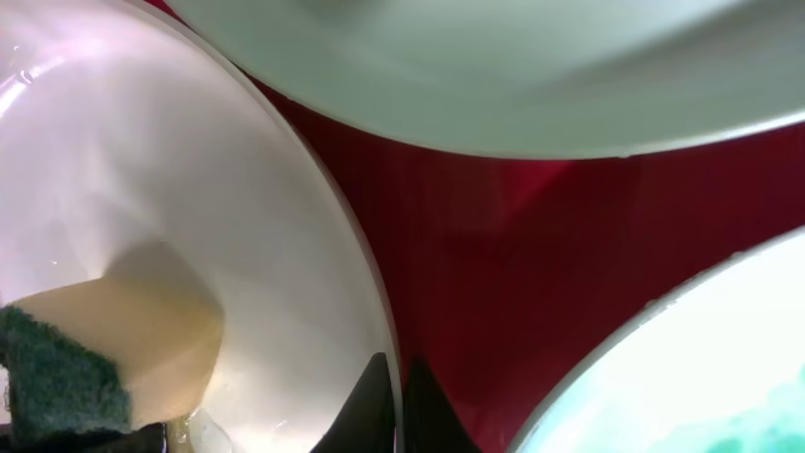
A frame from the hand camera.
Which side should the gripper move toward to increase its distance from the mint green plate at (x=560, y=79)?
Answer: Left.
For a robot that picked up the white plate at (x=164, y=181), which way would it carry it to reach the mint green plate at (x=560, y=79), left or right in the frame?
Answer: Right.
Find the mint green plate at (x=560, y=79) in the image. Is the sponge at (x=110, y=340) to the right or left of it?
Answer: Left.
